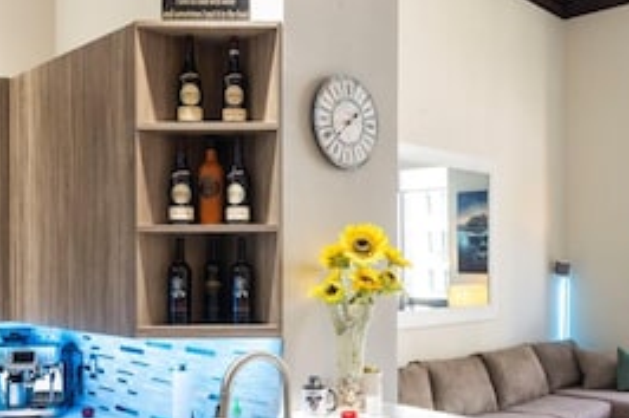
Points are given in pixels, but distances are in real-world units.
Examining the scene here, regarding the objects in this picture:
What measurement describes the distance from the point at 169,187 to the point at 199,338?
506 mm

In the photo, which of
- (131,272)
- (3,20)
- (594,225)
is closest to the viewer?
(131,272)

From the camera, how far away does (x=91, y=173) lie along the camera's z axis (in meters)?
2.47

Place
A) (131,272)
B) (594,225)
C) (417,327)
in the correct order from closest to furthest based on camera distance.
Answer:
(131,272) < (417,327) < (594,225)

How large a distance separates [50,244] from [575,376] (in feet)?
15.2

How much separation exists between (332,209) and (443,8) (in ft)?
10.7

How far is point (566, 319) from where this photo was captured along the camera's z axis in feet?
20.8

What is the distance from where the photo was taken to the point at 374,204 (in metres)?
2.60

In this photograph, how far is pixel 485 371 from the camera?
4979 mm

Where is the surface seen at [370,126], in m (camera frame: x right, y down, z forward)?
(0.21, -0.29, 2.56)

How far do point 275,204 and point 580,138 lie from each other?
4934mm

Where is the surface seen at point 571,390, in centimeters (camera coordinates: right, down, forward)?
(213, 151, 560)

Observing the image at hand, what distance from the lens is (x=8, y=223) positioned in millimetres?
3013

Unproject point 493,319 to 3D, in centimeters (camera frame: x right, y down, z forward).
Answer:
(142, 89, 545)

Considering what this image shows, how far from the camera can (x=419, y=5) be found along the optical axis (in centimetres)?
504

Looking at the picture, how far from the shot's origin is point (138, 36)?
7.54ft

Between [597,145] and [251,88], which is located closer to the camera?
[251,88]

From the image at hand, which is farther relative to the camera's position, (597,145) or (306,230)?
(597,145)

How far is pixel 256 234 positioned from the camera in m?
2.37

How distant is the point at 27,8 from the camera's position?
3.50m

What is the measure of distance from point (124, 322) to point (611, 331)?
5066 millimetres

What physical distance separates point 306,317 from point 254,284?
206 mm

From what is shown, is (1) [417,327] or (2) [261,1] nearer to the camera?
(2) [261,1]
